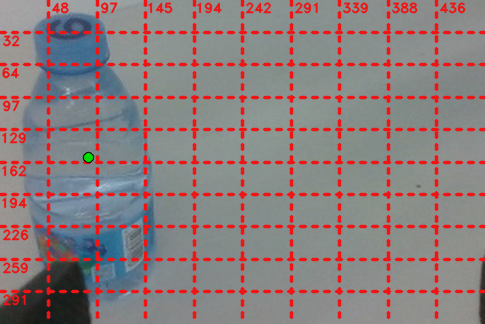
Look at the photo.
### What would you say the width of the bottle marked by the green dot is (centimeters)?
6.0 cm.

